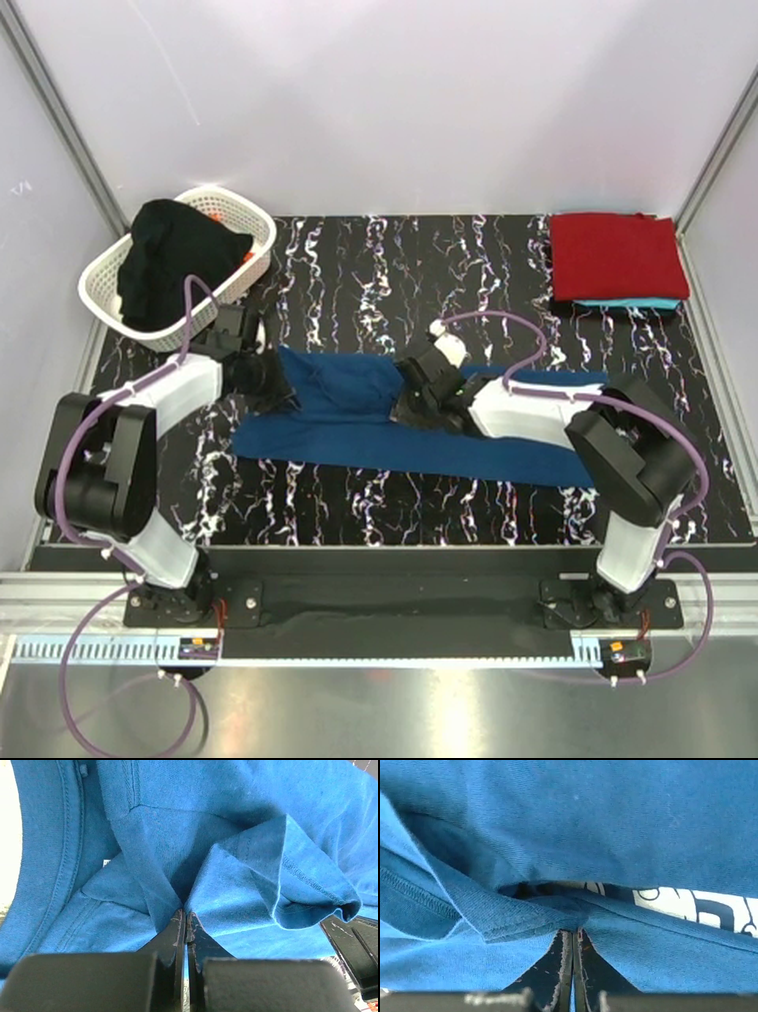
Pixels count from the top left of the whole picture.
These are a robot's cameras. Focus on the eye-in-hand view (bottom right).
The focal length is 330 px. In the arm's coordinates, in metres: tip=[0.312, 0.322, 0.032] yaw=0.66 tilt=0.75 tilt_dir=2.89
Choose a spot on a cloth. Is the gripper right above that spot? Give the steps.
Cloth: pixel (557, 769)
Spot straight below the gripper: (583, 927)
Gap right in the picture ≈ -0.005 m
Gap up in the picture ≈ 0.070 m
Picture right, in the arm's axes = (cos(yaw), sin(yaw)) = (cos(0.66), sin(0.66)) = (0.790, 0.613)
Picture up, in the arm's axes = (-sin(yaw), cos(yaw)) = (-0.613, 0.790)
Move = gap right × picture right + gap up × picture up = -0.005 × (0.790, 0.613) + 0.070 × (-0.613, 0.790) = (-0.047, 0.052) m
Target = tip + move = (0.312, 0.322) + (-0.047, 0.052) = (0.265, 0.374) m
Distance to move = √((-0.047)² + 0.052²) = 0.070 m
Lined up (within 0.02 m)? 0.070 ≥ 0.02, so no
